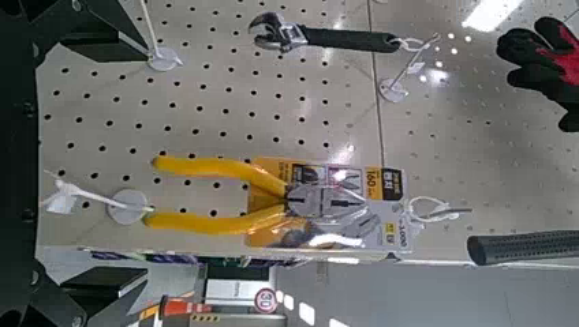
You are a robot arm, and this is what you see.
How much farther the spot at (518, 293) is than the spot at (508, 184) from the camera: 31.4 in.
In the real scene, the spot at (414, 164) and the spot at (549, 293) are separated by 52.2 in, point to point.
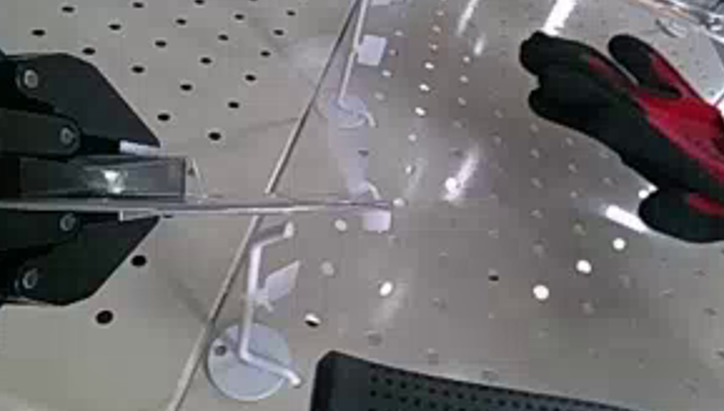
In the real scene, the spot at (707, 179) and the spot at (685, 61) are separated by 13.9 in, point to point.
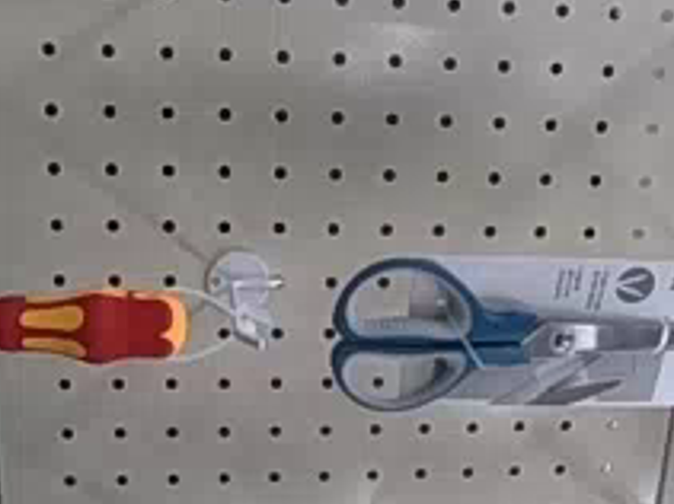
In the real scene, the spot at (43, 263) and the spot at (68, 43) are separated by 4.4 in, point to point.
